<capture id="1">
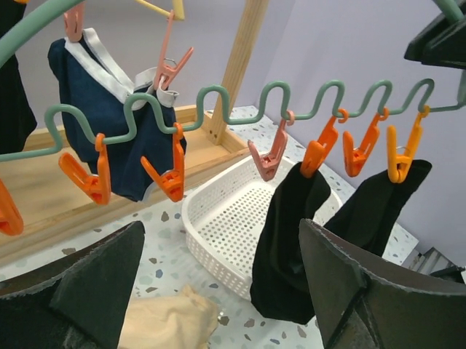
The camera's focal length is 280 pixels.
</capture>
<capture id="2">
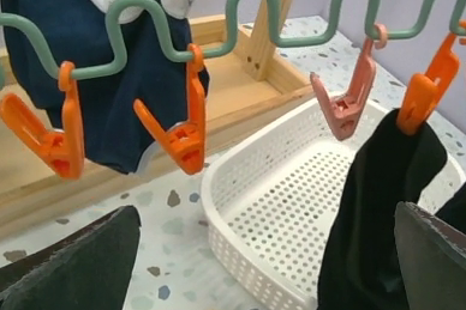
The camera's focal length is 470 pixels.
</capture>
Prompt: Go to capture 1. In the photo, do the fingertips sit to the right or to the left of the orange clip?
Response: right

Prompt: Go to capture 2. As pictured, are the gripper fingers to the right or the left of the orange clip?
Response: right

